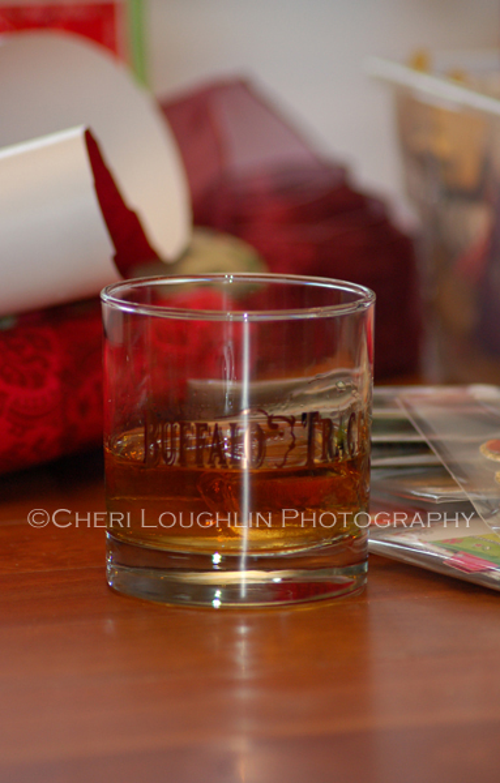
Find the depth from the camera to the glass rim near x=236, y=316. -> 387 mm
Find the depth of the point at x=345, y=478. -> 404 mm
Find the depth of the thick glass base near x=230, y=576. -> 392 mm
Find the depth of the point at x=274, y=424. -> 395 mm
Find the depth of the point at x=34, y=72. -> 588 mm
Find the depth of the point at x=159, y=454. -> 395 mm
